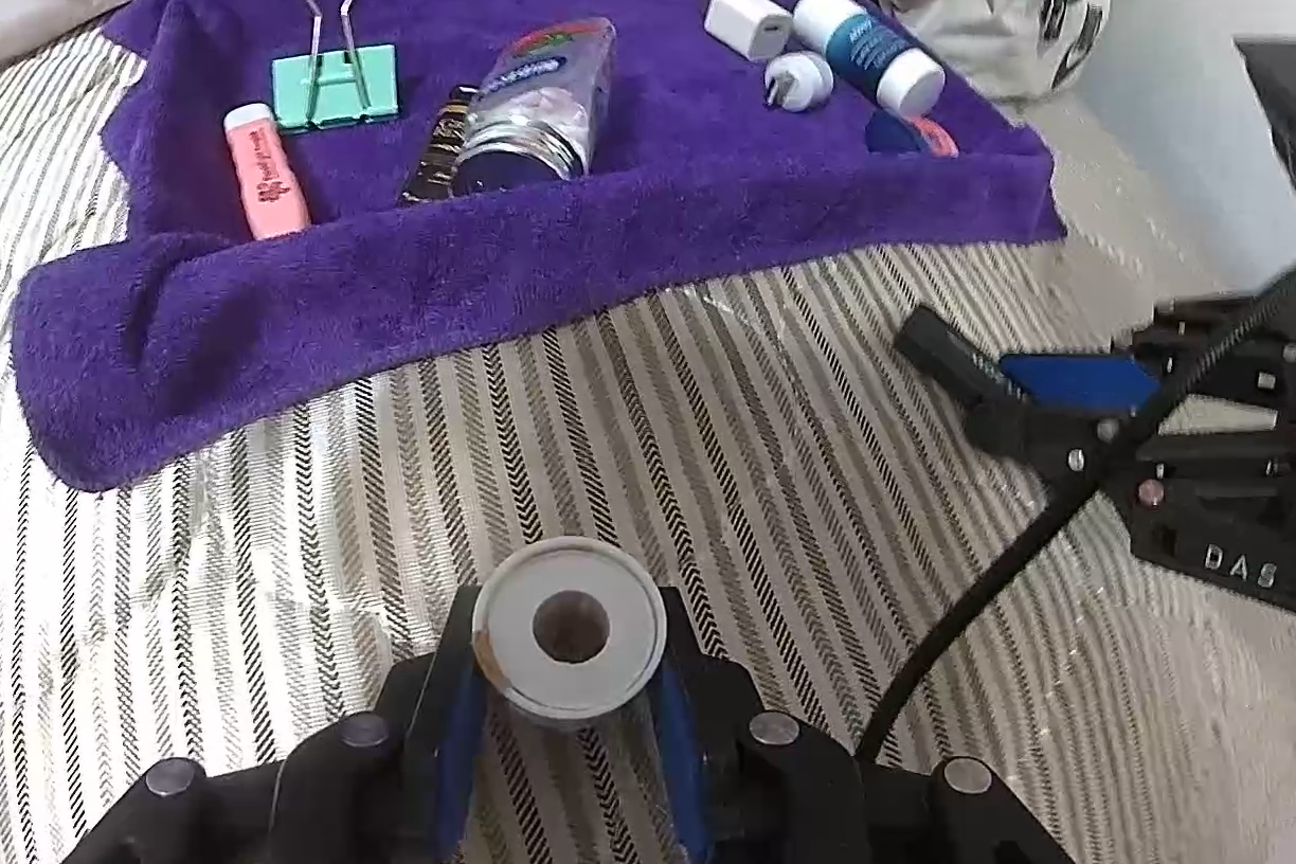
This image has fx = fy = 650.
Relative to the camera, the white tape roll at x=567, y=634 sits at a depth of 4.1 in.
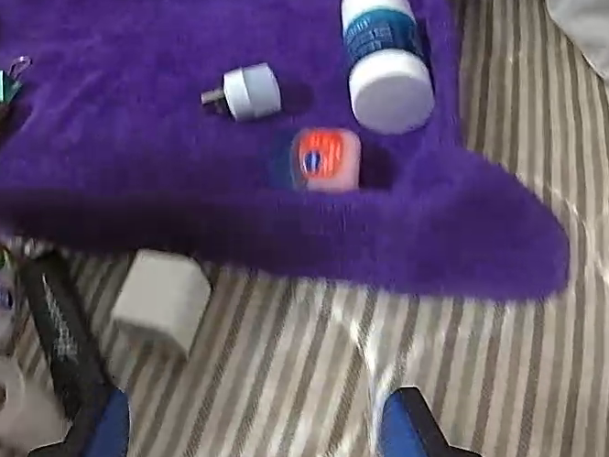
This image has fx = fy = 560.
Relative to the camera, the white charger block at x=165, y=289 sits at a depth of 7.8 in.
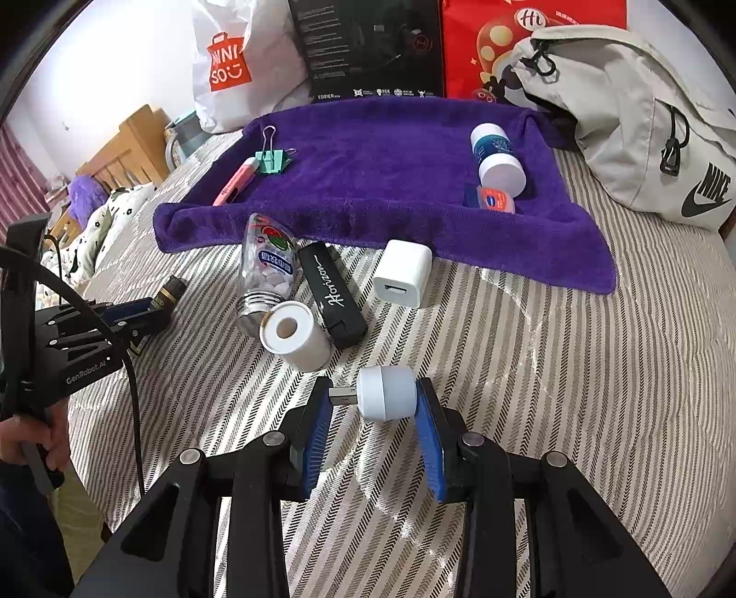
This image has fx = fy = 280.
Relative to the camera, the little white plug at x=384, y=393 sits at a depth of 4.1 in.
